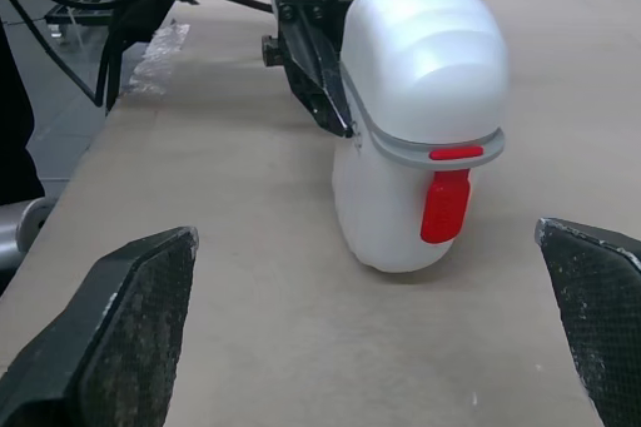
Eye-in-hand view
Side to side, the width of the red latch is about 14 mm.
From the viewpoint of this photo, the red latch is 163 mm away.
